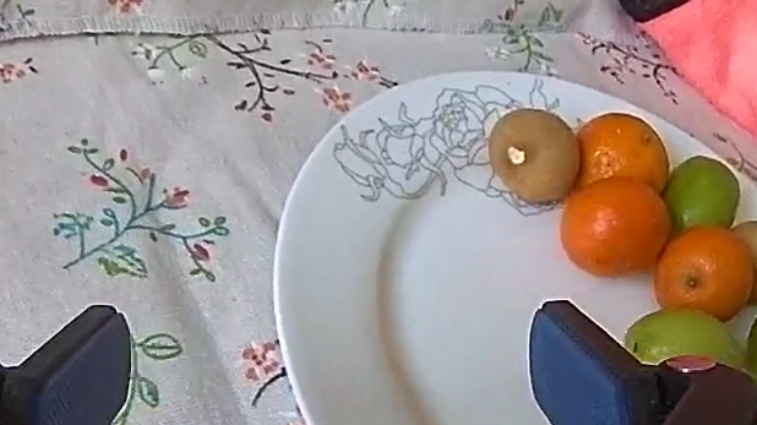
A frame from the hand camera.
Q1. How wide does the hand have to open to take the brown fruit @ (x=533, y=147)?
[A] 0.062 meters [B] 0.029 meters
A1. [B]

Q2. I'd like the distance from the camera to the brown fruit @ (x=533, y=147).
[A] 0.998 meters [B] 0.279 meters [C] 0.427 meters [D] 0.653 meters
A2. [B]

Q3. Need depth of the orange @ (x=615, y=225) from the camera.
[A] 0.262 meters [B] 0.508 meters
A3. [A]

